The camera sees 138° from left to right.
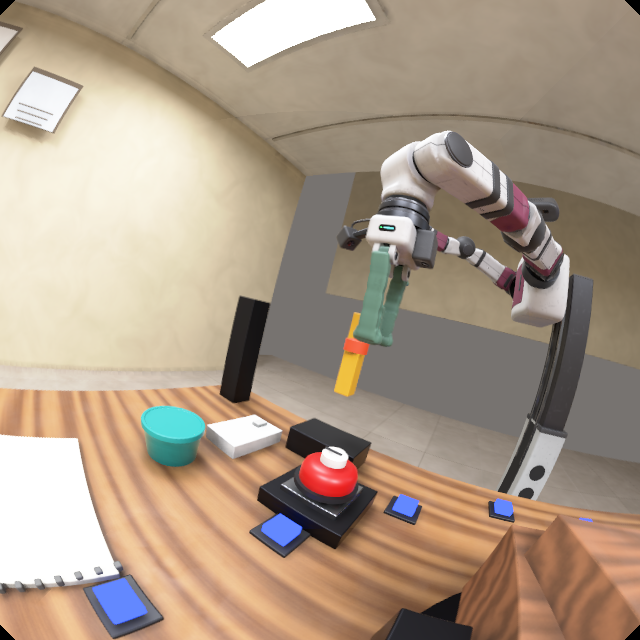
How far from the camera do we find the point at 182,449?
0.32 metres

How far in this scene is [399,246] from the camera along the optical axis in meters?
0.25

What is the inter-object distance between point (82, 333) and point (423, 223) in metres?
2.74

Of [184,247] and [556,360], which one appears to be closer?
[556,360]

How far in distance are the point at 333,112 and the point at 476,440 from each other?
13.496ft

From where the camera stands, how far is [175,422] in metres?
0.35

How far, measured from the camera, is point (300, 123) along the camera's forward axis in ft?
8.23

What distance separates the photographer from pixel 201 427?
1.180 ft

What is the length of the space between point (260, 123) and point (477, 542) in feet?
12.26

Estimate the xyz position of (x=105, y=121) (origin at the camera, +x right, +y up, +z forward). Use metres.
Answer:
(-1.933, 1.789, 1.348)

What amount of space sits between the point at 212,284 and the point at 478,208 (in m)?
3.08

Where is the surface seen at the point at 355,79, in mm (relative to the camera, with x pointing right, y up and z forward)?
(315, 2135, 1667)

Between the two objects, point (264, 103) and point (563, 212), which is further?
point (563, 212)

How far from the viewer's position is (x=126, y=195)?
5.988ft

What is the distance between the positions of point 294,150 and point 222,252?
1.74m

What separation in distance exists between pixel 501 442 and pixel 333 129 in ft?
14.38

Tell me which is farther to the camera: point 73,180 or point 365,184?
point 365,184

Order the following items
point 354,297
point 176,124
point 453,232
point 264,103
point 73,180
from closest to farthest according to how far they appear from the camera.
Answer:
1. point 73,180
2. point 176,124
3. point 264,103
4. point 453,232
5. point 354,297

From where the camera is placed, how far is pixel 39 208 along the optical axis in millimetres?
1150

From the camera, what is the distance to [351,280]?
210.02 inches

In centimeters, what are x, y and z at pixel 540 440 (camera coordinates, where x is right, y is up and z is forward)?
(65.0, -35.5, 53.7)

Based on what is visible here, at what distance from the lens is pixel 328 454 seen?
316 millimetres

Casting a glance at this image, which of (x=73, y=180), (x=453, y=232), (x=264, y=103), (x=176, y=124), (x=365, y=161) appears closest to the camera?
(x=73, y=180)
